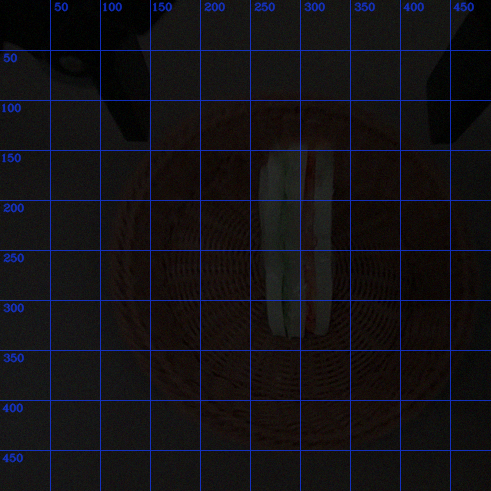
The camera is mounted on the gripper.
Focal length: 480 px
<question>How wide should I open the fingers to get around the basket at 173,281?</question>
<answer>Around 292 millimeters</answer>
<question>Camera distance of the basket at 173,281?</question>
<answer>Around 402 millimeters</answer>
